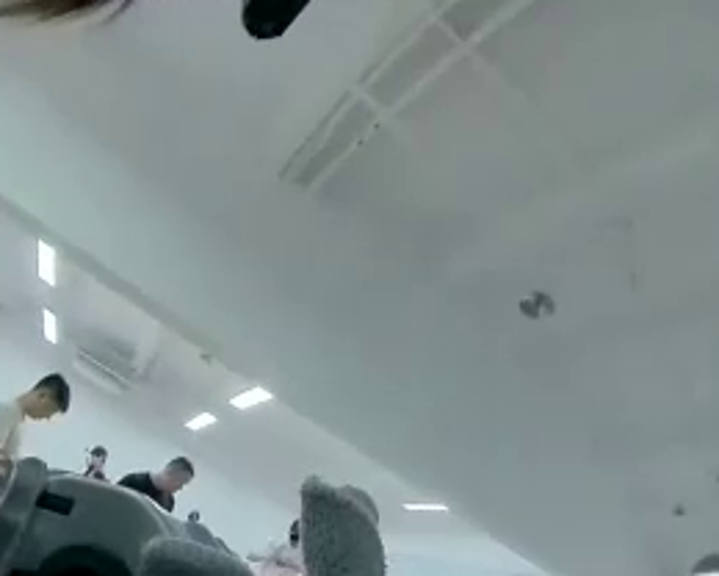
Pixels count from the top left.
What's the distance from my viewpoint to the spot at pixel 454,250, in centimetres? approx. 316.4cm
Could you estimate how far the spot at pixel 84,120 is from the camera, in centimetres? approx. 225.8cm
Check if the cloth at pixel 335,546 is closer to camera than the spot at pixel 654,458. yep
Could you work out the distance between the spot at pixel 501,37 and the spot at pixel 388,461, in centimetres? approx. 261.6cm
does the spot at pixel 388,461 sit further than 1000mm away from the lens yep
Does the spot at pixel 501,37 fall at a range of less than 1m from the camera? nope
